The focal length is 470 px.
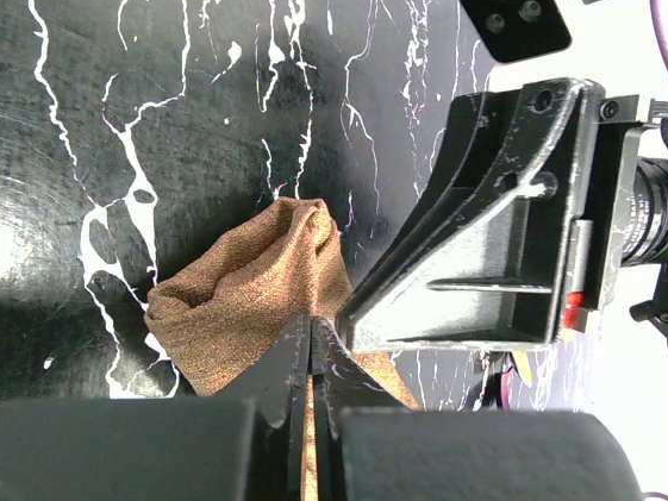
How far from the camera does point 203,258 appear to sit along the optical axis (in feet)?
0.515

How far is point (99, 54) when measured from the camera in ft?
0.445

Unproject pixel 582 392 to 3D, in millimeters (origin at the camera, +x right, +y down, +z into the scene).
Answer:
(342, 195, 636)

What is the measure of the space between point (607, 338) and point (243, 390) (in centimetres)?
77.5

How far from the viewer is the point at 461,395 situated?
0.338 metres

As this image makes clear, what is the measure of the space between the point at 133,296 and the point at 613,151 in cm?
17.6

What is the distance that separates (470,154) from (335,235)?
2.73 inches

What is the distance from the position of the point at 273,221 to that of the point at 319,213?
17 mm

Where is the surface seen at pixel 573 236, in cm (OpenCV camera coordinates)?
(8.7, -0.5, 17.1)

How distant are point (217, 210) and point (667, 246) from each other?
20.3 cm

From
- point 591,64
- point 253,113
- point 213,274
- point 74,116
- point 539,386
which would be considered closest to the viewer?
point 74,116

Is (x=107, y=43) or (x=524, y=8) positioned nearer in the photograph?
(x=107, y=43)

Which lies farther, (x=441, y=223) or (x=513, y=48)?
(x=513, y=48)

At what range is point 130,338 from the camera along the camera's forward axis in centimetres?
14.6

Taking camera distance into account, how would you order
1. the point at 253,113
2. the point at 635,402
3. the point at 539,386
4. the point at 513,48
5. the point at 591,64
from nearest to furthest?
the point at 253,113 → the point at 513,48 → the point at 539,386 → the point at 591,64 → the point at 635,402

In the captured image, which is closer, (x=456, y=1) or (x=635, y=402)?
(x=456, y=1)

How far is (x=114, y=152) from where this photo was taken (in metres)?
0.140

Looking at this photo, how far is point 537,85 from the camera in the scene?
0.175 m

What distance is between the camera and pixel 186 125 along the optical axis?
6.25 inches

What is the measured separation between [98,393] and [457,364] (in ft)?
0.834

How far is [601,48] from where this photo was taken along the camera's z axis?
1.915 ft

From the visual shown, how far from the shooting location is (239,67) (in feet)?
0.572

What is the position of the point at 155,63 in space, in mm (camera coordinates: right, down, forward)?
(-58, -60, 149)
